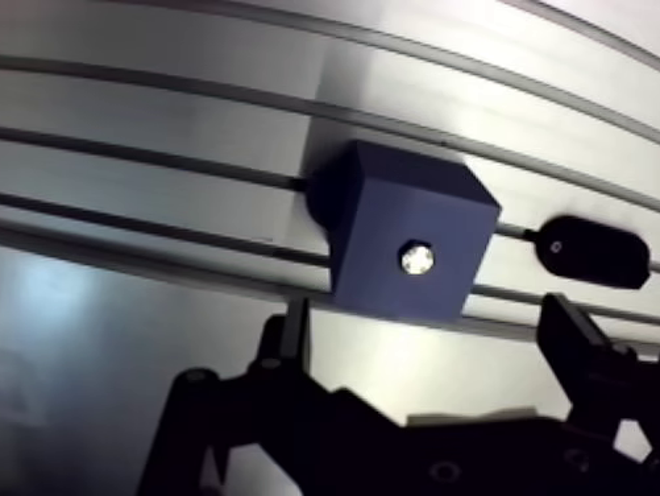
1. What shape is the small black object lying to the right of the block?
It is an oblong with rounded corners.
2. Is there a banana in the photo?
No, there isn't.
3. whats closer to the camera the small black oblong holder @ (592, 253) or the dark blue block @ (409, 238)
dark blue block
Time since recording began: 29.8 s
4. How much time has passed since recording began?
29.8 seconds have passed since recording began.
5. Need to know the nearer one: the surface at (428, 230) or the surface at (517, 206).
surface at (428, 230)
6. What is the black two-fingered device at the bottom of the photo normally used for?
It is used for gripping and picking up objects.
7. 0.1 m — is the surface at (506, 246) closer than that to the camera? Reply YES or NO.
NO
